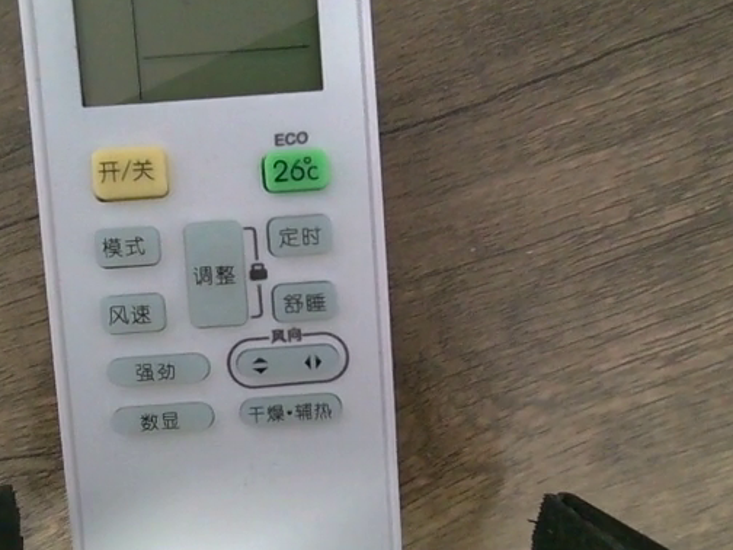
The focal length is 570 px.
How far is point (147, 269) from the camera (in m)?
0.09
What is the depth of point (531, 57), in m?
0.11
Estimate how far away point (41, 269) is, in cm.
10.7
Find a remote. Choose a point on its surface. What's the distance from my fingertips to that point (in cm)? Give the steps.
Where the fingertips would meet: pixel (297, 529), depth ≈ 9.5 cm
Remote: pixel (205, 117), depth ≈ 8.8 cm
Forward = object depth − fingertip depth = 8.8 − 9.5 = -0.7 cm
Right of the fingertips ≈ -1.4 cm
Down from the fingertips ≈ -6.7 cm
Distance = √(forward² + right² + down²) = √((-0.7)² + (-1.4)² + (-6.7)²) = 6.9 cm
